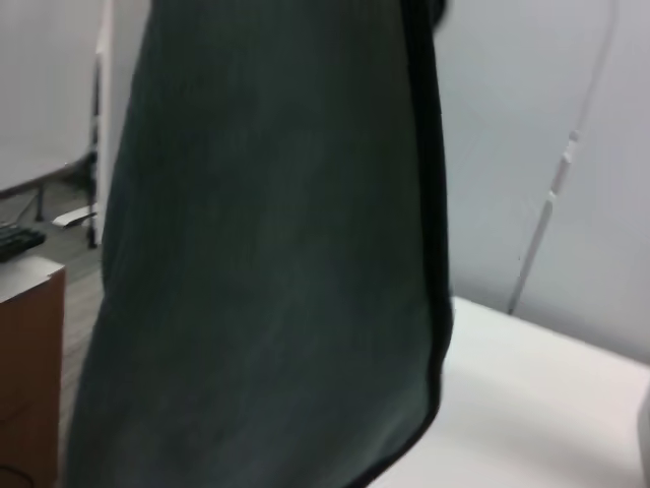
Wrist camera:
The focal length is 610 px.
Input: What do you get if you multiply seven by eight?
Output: Seven multiplied by eight is 56.
Input: Any idea how far the spot at pixel (517, 112) is from the table at pixel (548, 407)?
Output: Close to 35.1 cm.
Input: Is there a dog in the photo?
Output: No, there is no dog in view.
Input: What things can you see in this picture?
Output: There is a dark green piece of fabric with a black edge, a white tabletop, a pale wall or partition, and a brown piece of furniture with a dark keyboard-like object on it.
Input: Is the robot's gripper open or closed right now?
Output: Can't tell, gripper not visible
Input: Next: the table at pixel (548, 407) or the spot at pixel (546, 278), which is closer to the camera?
Output: Should be the table at pixel (548, 407).
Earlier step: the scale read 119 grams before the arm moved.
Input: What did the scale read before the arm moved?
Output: 119 grams
